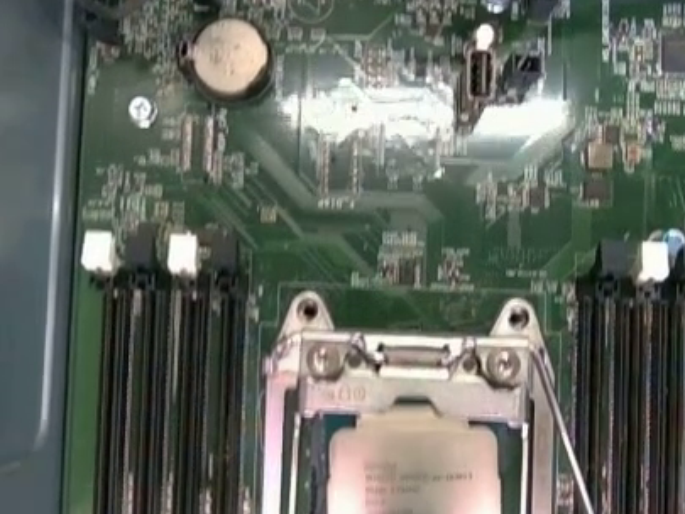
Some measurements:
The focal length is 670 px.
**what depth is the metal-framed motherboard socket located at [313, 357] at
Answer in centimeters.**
17.1 cm

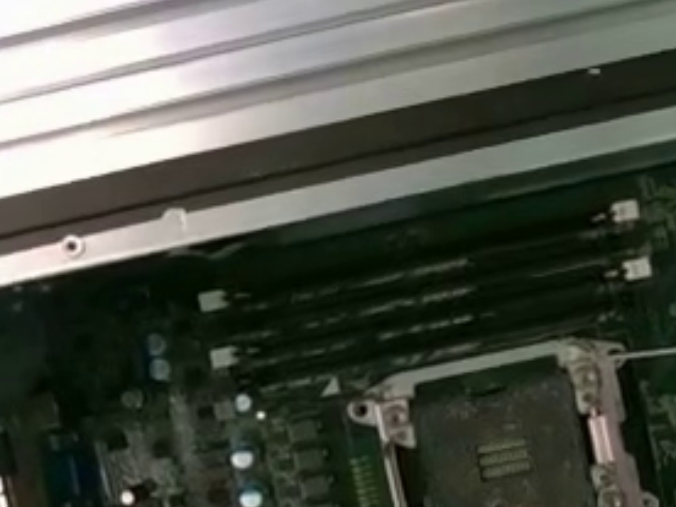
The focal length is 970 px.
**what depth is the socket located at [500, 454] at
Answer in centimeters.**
34.5 cm

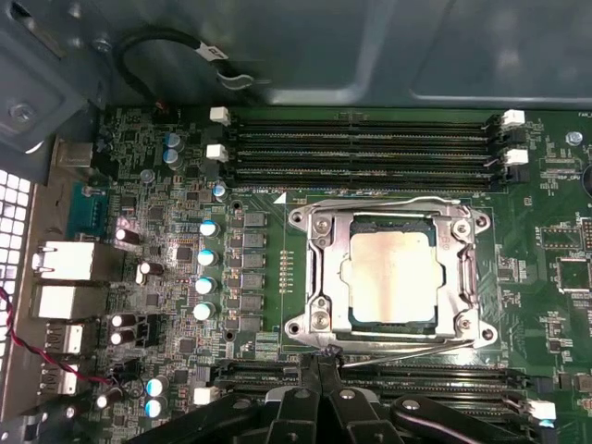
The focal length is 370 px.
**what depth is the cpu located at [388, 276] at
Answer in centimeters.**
17.7 cm

